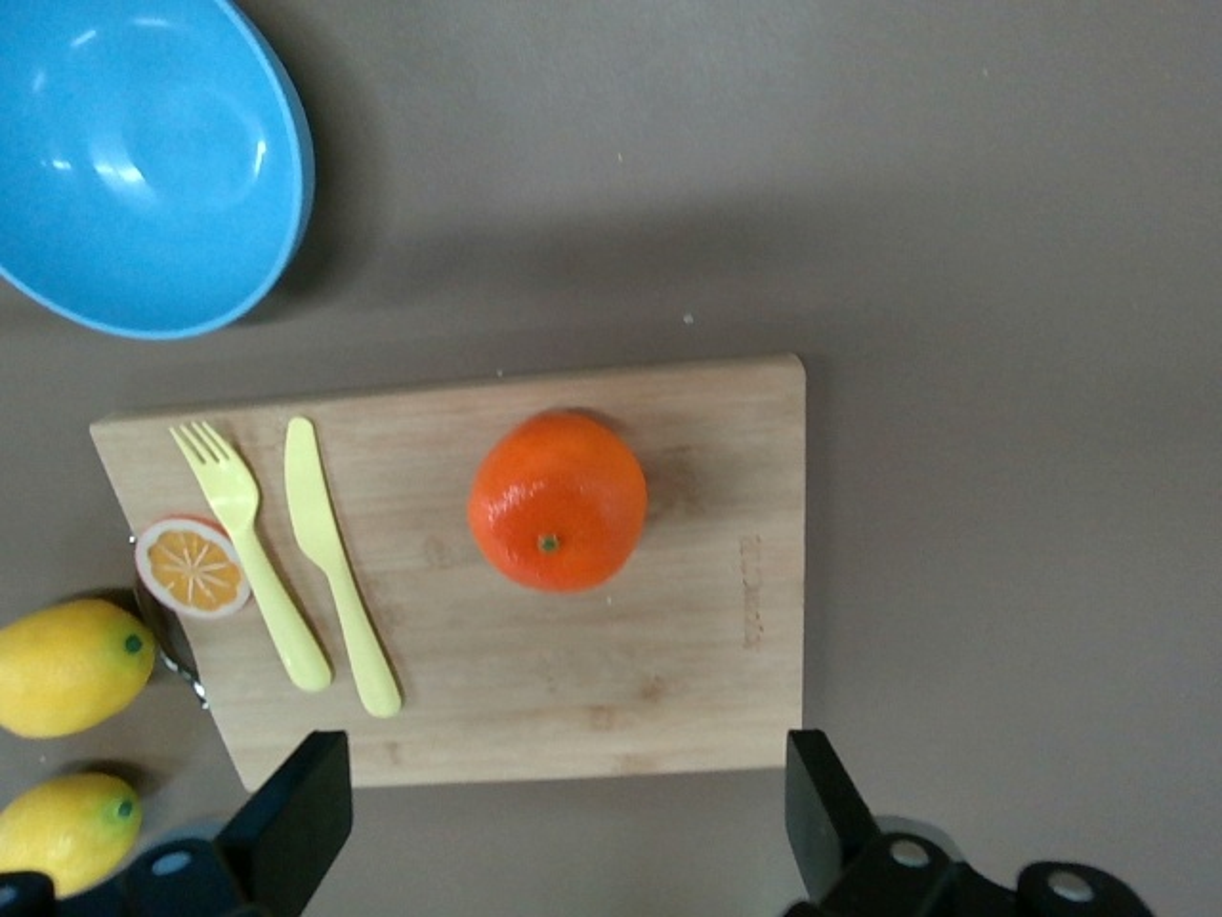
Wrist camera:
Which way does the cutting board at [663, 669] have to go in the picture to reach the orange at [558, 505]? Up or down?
up
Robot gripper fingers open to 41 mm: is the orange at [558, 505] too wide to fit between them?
yep
